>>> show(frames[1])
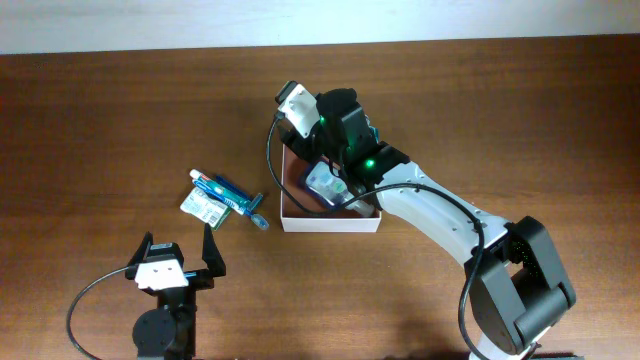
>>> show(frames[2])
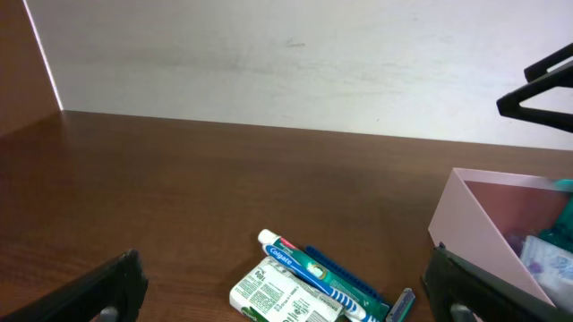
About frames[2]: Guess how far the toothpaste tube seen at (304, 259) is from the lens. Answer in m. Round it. It's about 0.29 metres away.
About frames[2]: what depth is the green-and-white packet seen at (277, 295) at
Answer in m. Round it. It's roughly 0.25 metres from the lens.
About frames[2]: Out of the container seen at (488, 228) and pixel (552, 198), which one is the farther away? That's pixel (552, 198).
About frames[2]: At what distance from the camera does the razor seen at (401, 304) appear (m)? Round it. That's 0.26 metres.
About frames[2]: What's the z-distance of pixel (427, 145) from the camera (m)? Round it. Depth: 0.59 metres.
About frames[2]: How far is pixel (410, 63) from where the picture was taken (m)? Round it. The depth is 0.54 metres.
